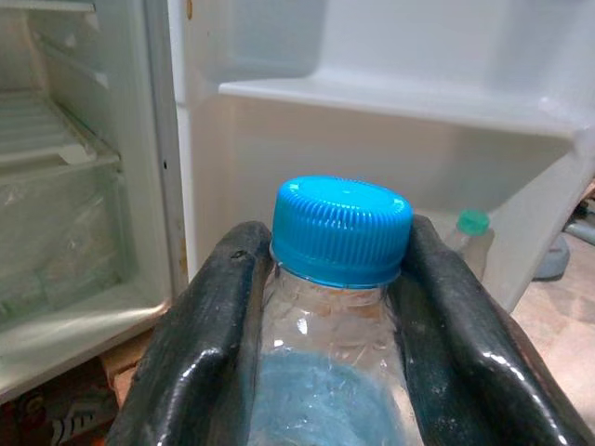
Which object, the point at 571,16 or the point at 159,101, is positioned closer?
the point at 571,16

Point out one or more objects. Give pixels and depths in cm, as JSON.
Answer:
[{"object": "blue cap", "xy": [342, 229], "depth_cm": 7.2}]

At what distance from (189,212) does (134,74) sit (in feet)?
0.56

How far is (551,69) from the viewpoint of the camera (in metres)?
0.32

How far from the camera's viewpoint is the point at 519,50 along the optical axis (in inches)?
12.51

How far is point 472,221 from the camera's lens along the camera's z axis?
14.90 inches

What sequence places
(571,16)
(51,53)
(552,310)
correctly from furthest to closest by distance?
(552,310), (51,53), (571,16)

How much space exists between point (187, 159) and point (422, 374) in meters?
0.28

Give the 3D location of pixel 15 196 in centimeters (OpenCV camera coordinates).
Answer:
(-33.2, -2.6, 44.5)

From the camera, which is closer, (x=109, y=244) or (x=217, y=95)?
(x=217, y=95)

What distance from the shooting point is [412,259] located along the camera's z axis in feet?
0.26

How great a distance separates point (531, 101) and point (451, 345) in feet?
1.12

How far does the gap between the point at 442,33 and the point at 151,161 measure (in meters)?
0.33

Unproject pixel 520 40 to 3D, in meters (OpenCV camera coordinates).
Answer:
(0.189, -0.150, 0.315)

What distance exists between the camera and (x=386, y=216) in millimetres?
73

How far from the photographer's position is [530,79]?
32.3 cm

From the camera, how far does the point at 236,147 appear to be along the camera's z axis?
1.205 feet

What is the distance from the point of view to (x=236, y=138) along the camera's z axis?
0.36m
